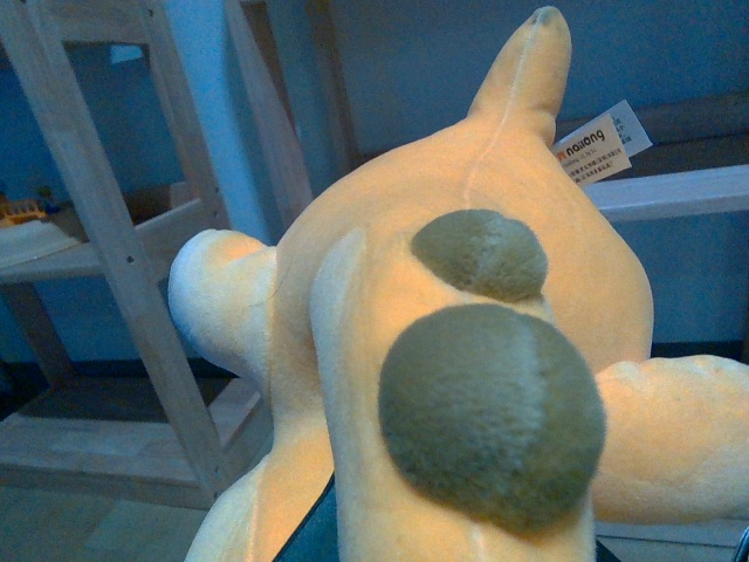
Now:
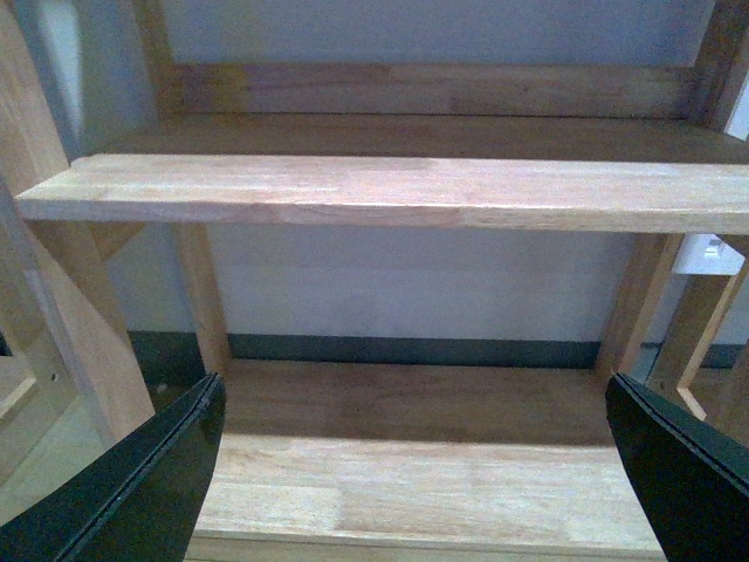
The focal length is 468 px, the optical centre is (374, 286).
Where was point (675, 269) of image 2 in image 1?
out of view
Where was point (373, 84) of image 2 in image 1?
hidden
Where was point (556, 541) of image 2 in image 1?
out of view
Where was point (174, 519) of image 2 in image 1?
on the gripper
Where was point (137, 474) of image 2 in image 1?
on the gripper
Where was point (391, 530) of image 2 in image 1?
out of view
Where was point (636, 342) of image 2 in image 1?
out of view
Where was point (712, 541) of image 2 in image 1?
on the gripper
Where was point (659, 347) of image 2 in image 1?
out of view
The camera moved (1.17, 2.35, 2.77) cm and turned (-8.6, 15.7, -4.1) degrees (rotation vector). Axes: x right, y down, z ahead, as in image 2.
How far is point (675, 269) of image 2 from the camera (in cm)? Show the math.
Match in image 1: out of view, so can't triangulate
Estimated depth ~ 58.8 cm
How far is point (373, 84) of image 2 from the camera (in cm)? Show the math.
Match in image 1: hidden, so can't triangulate
Estimated depth ~ 52.5 cm
